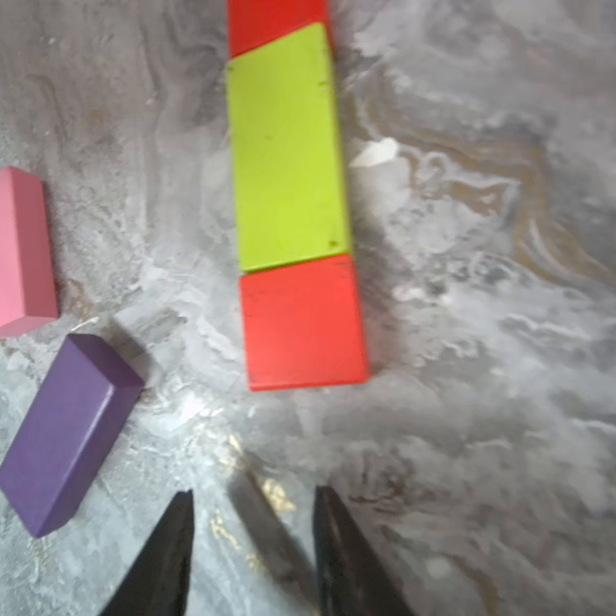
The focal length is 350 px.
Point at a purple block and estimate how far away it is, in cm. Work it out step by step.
Position in the image: (89, 392)
Opposite edges: (26, 416), (105, 457)
Span in pixels = √((105 - 26)² + (457 - 416)²) = 89 px
Physical span ≈ 3.1 cm
Distance = focal length × physical span / span in pixels = 350 × 3.1 / 89 = 12.2 cm
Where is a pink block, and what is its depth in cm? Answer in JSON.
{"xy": [16, 292], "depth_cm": 13.3}
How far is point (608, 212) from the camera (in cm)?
7.9
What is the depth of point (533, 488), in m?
0.080
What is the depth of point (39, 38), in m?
0.165
